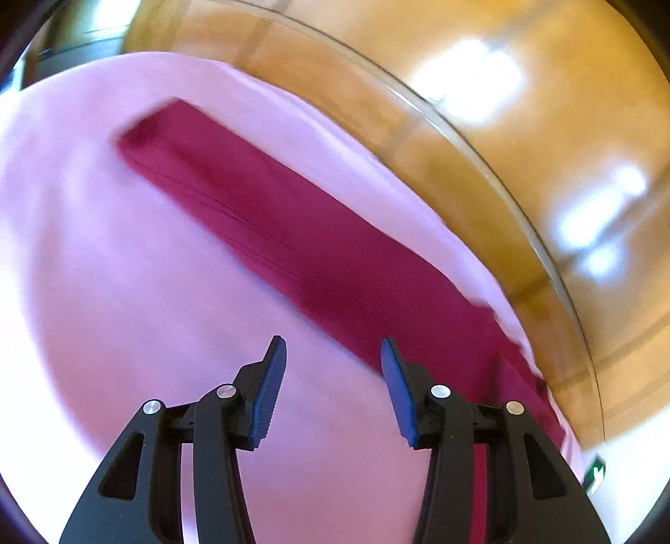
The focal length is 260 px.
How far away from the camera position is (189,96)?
0.704 ft

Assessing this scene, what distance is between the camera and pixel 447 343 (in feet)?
0.77

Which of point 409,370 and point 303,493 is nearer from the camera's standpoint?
point 409,370

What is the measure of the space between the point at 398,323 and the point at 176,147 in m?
0.24

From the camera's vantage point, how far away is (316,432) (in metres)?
0.14

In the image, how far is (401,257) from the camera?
10.07 inches

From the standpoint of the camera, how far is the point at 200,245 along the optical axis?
0.16m

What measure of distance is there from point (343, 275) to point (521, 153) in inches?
15.01

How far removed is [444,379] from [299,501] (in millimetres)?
165

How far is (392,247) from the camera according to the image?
25.6 cm

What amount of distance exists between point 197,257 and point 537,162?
49.0 cm

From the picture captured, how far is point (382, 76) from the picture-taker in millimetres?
334

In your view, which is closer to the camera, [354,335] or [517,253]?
[354,335]

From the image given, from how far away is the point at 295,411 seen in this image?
0.453ft

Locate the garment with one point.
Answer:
[293, 234]

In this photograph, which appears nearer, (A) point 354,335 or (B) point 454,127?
(A) point 354,335

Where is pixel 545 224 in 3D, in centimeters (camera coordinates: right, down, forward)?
(38.2, -10.7, 34.8)

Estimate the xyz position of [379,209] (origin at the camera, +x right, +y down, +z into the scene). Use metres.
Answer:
(0.053, -0.090, 0.303)
